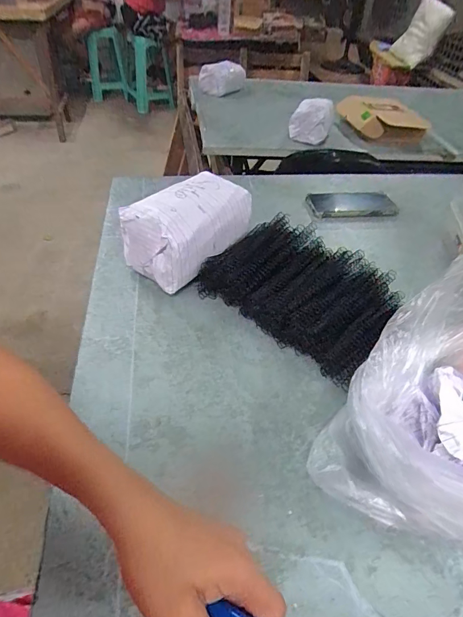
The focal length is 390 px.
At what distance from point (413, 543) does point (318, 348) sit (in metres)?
0.218

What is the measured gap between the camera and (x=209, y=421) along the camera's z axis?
41.6 centimetres

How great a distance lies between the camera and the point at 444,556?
332 mm

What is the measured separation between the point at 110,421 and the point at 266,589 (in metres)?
0.234

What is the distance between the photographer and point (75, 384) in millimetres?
442

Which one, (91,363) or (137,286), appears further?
(137,286)

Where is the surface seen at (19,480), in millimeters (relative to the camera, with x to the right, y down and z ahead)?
(-641, 521, 1179)

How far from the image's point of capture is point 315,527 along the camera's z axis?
345mm

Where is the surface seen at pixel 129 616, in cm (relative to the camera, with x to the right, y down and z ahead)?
(-7.7, 23.3, 29.4)

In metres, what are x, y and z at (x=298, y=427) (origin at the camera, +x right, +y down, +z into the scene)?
(0.072, 0.128, 0.417)

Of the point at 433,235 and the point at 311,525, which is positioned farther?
the point at 433,235

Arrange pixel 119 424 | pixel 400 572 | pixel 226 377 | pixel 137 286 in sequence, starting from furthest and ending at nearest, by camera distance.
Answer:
1. pixel 137 286
2. pixel 226 377
3. pixel 119 424
4. pixel 400 572

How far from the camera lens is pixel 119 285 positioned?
573mm

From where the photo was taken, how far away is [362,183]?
87.8cm

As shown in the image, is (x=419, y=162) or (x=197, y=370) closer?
(x=197, y=370)

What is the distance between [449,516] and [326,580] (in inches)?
4.39

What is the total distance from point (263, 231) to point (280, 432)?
30.4cm

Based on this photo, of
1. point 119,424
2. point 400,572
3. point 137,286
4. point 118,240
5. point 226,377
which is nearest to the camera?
point 400,572

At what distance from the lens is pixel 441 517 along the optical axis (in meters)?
0.287

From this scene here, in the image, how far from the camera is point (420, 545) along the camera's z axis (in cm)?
33.7

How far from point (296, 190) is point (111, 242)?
0.432 m

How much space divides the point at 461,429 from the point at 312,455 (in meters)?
0.135

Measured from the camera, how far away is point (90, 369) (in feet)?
1.512
